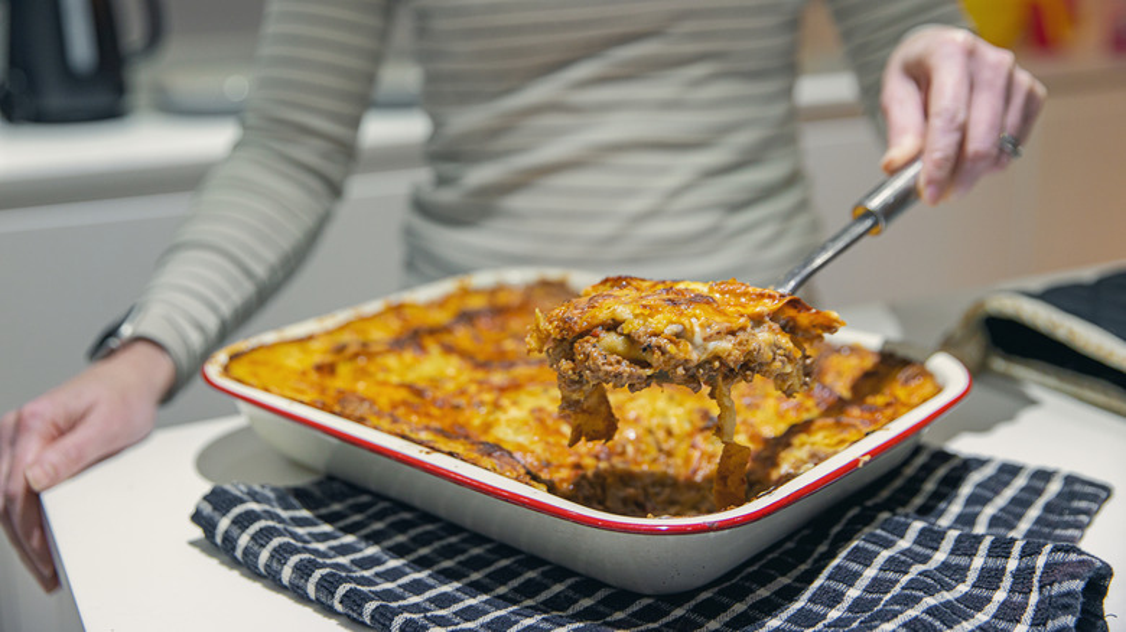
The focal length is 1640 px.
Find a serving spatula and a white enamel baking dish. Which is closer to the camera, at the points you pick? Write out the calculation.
Serving spatula: pixel (859, 224), depth ≈ 80.9 cm
White enamel baking dish: pixel (556, 517), depth ≈ 68.3 cm
Compare the depths: 68.3 < 80.9
Closer: white enamel baking dish
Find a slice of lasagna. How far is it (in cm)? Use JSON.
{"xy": [674, 349], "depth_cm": 68.8}
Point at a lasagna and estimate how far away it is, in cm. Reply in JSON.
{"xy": [523, 424], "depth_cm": 79.8}
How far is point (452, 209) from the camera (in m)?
1.084
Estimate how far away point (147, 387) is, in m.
0.874
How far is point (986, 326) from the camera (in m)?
0.961
